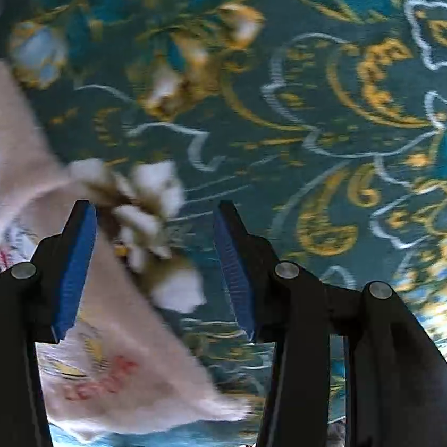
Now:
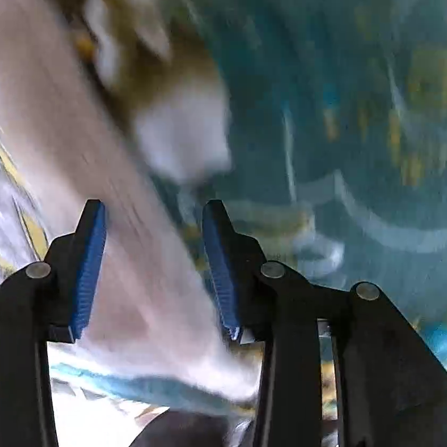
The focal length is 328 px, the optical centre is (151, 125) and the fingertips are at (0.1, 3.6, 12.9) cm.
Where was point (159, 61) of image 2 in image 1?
[164, 259]
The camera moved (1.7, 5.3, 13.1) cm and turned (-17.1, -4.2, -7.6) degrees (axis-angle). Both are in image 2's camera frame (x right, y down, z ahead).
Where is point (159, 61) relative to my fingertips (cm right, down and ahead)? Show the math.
In image 1: (164, 259)
Lens distortion: too large to triangulate
Estimated depth ≈ 12.0 cm
Right of the camera = (x - centre x) · depth / focal length = (159 - 151) · 12.0 / 328 = 0.3 cm
Down from the camera = (y - centre y) · depth / focal length = (61 - 125) · 12.0 / 328 = -2.3 cm
From the fingertips = (right, down, depth) - fingertips = (0.3, -2.3, 12.0) - (0.1, 3.6, 12.9) = (0.2, -5.9, -0.9) cm
Between the fingers? no
